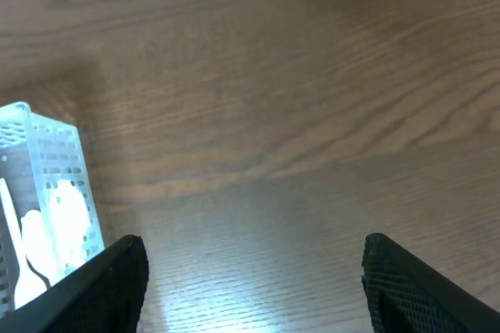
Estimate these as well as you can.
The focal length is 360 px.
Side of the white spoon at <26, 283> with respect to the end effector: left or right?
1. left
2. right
1
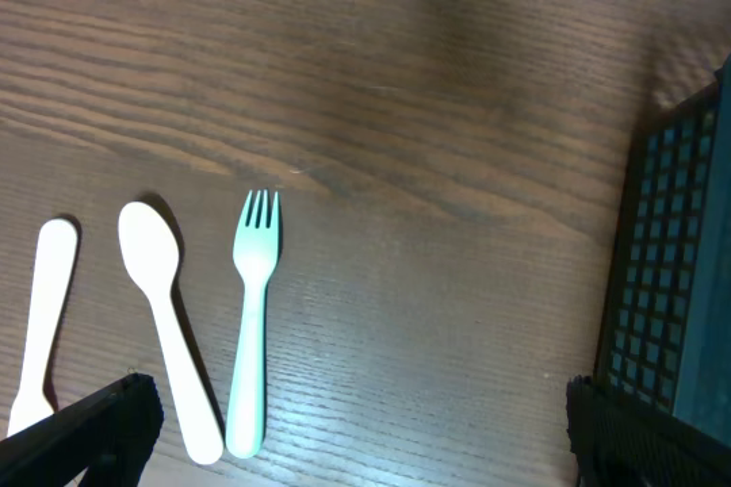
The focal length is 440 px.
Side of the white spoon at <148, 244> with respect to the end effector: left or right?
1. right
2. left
2
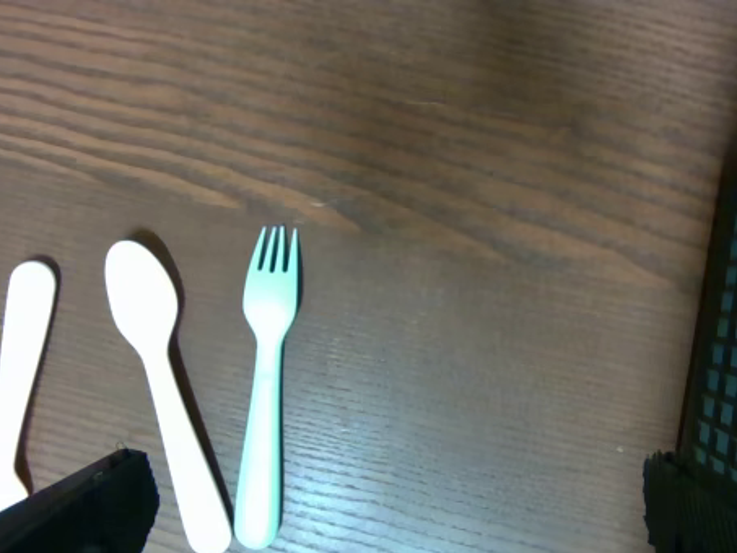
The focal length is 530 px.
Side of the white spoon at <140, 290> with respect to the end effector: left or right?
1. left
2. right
1
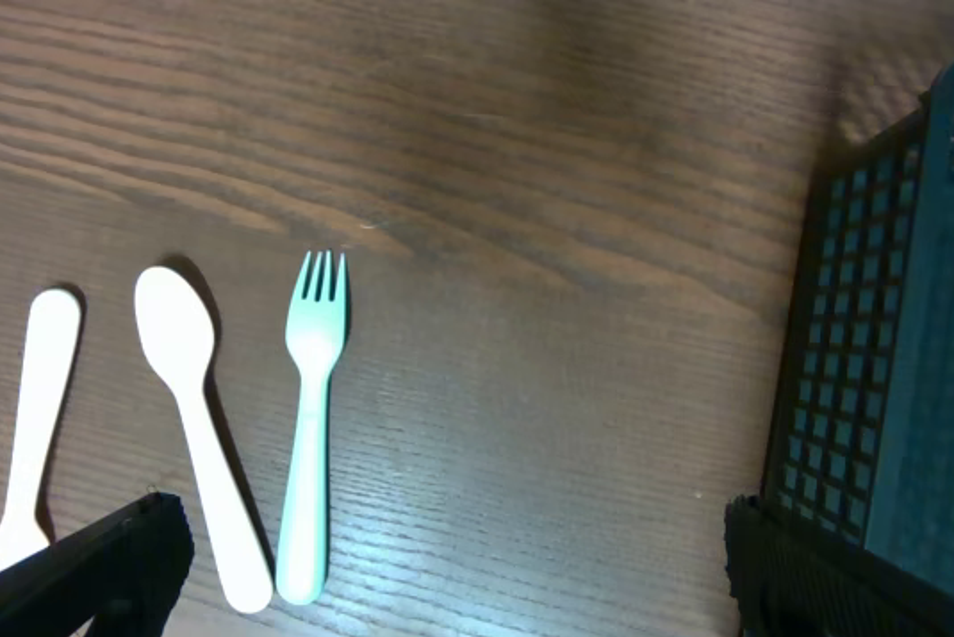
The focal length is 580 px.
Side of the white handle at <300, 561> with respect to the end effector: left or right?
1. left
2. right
1
